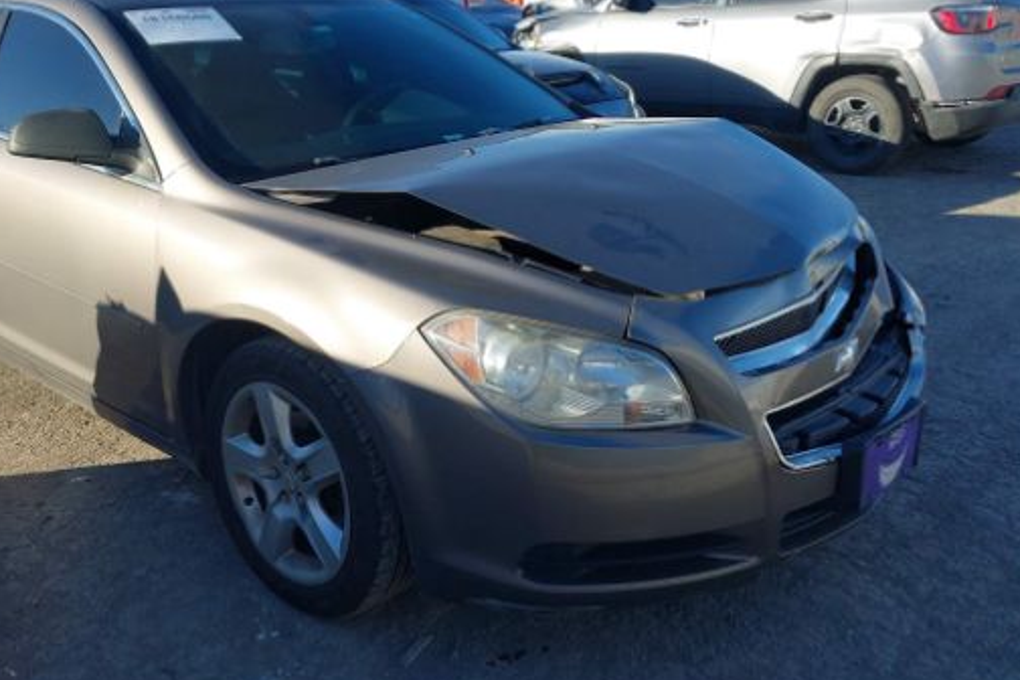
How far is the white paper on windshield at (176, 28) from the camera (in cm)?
326.6
